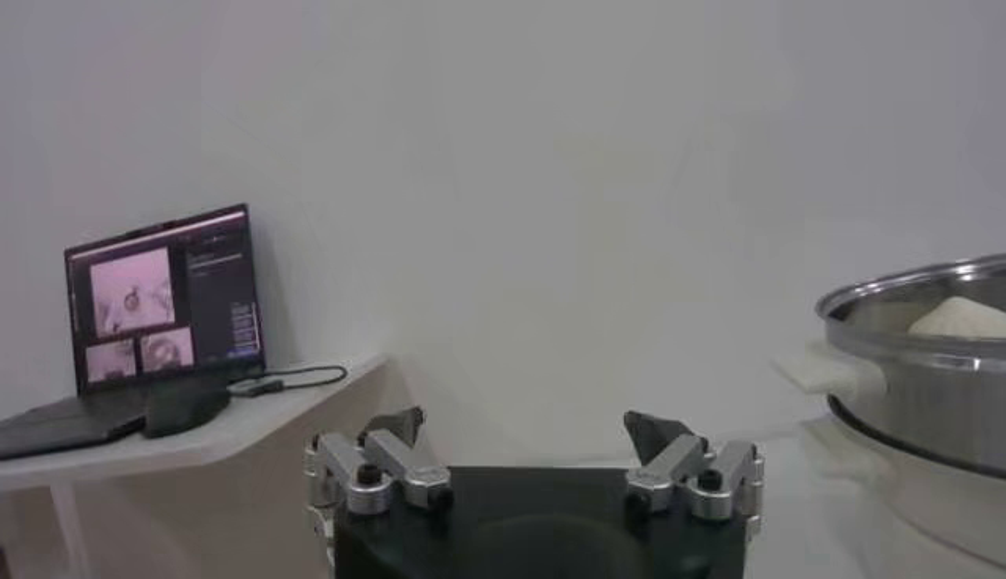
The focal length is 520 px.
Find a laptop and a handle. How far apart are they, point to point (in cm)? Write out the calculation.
Laptop: pixel (165, 324), depth: about 81.0 cm
Handle: pixel (819, 368), depth: about 34.3 cm
Gap in the image plane: about 74.7 cm
Depth gap = 81.0 - 34.3 = 46.7 cm
Straight-line distance = sqrt(gap in the image plane^2 + depth gap^2) = sqrt(74.7^2 + 46.7^2) = 88.1 cm
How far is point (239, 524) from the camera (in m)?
0.86
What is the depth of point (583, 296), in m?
0.70
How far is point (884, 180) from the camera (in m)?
0.61
